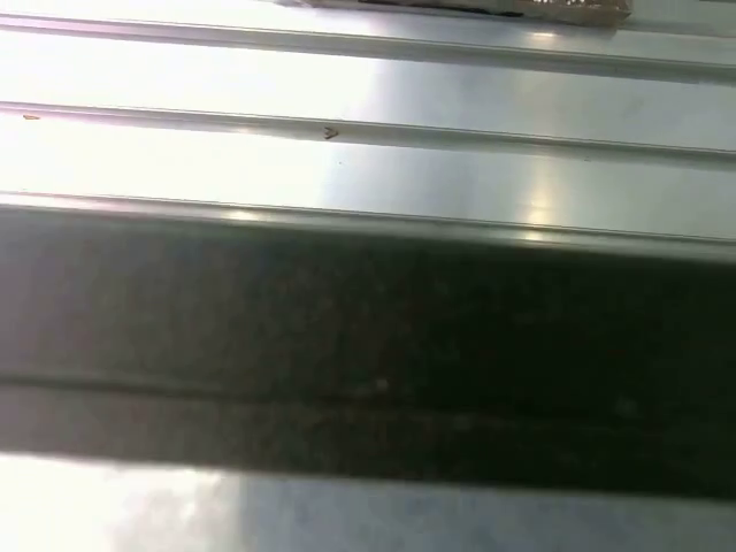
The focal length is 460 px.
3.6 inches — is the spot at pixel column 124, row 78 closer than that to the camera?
no
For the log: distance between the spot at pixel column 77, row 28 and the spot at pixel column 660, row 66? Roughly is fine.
10 inches
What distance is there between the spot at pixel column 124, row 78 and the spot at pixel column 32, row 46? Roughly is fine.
2 inches
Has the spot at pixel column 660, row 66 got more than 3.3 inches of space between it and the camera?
yes
